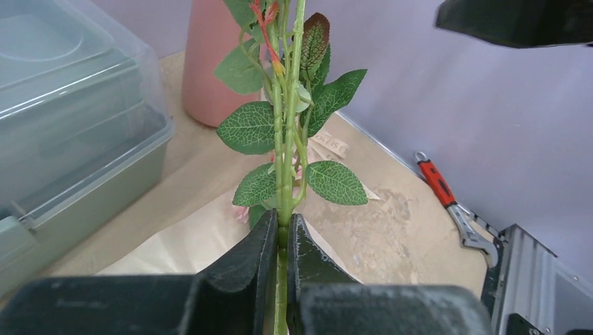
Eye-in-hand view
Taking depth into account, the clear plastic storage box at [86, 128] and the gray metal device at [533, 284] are 28 in apart.
